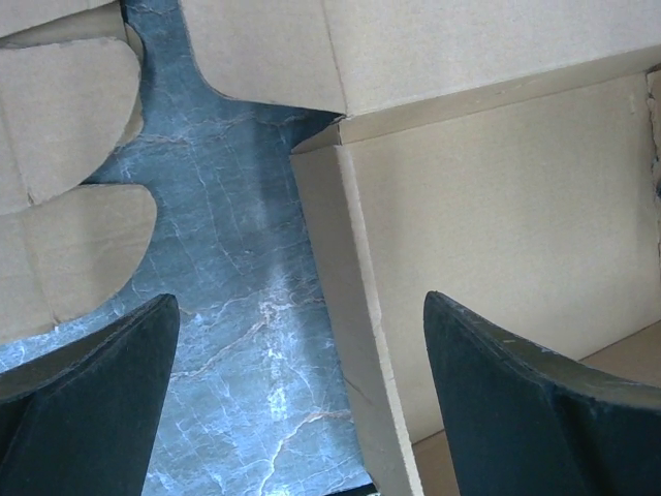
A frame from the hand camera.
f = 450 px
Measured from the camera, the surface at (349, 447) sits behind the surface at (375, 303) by 7.9 cm.
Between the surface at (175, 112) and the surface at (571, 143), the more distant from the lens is the surface at (571, 143).
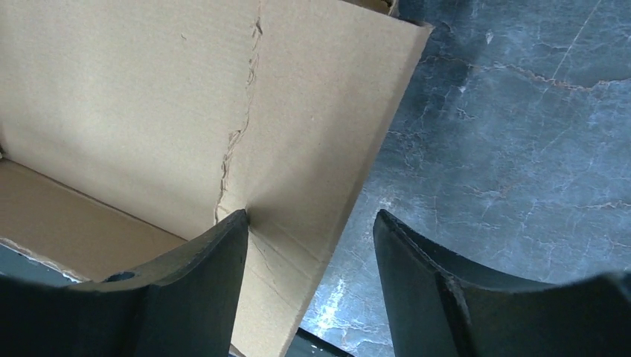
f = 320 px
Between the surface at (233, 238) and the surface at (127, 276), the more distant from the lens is the surface at (233, 238).
